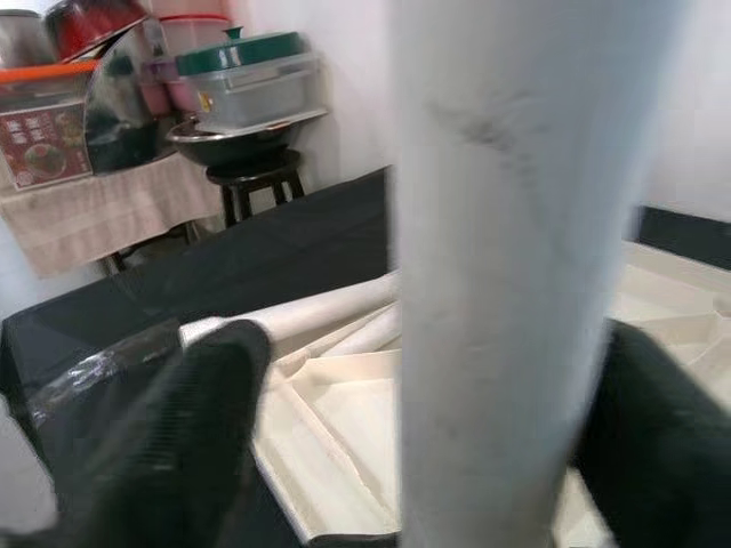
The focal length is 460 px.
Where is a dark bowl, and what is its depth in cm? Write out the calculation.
Pixel: (207, 148)
Endpoints: (169, 141), (284, 148)
Size in pixels = sqrt((284 - 169)^2 + (148 - 141)^2) = 115 px
Actual size: about 24.3 cm
Depth = focal length * actual size / size in pixels = 460 * 24.3 / 115 = 97.2 cm
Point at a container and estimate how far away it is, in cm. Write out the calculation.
Pixel: (186, 33)
Endpoints: (165, 37), (230, 22)
Size in pixels = sqrt((230 - 165)^2 + (37 - 22)^2) = 67 px
Actual size: about 15.7 cm
Depth = focal length * actual size / size in pixels = 460 * 15.7 / 67 = 107.8 cm
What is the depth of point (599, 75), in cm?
4.9
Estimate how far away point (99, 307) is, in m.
0.581
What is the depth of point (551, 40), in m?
0.048
